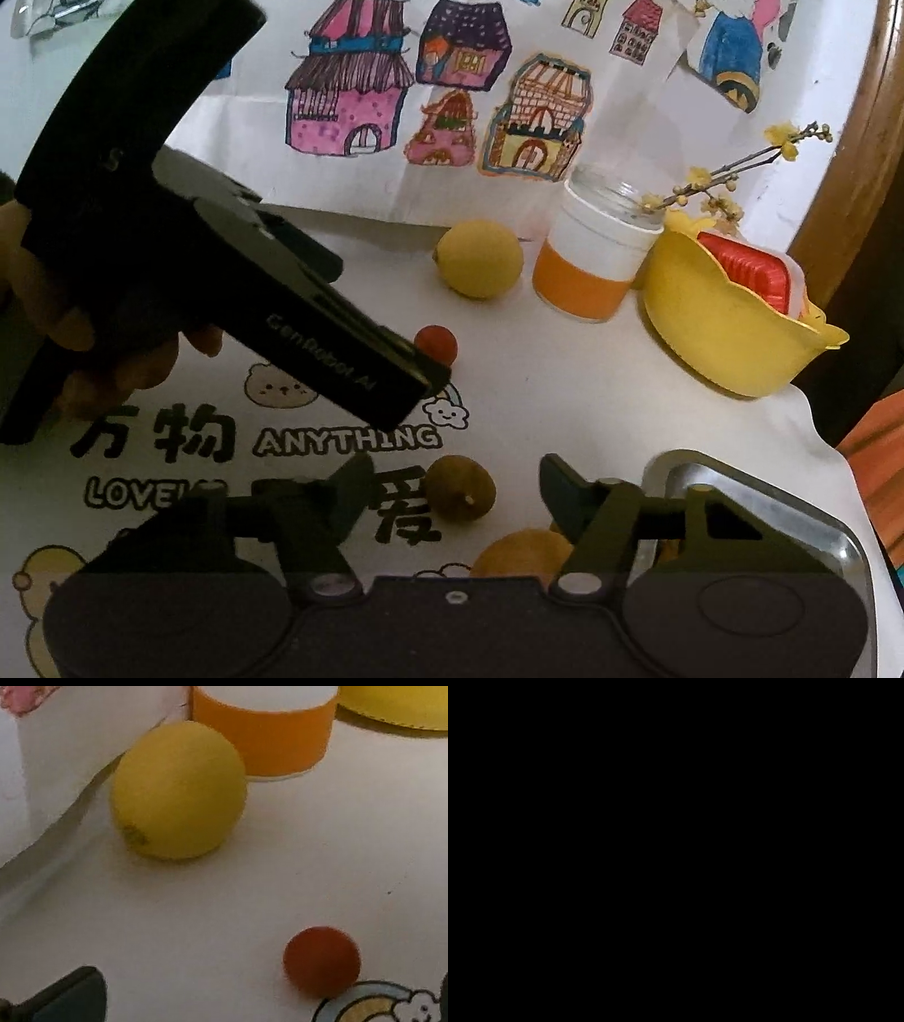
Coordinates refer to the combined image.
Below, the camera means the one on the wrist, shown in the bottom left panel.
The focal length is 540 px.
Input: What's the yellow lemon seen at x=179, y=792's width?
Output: 0.055m.
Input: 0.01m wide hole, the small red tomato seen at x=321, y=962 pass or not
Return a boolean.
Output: False
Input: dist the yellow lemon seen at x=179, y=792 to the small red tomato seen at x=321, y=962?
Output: 0.083m.
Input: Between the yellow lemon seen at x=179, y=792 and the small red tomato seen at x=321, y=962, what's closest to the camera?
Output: The small red tomato.
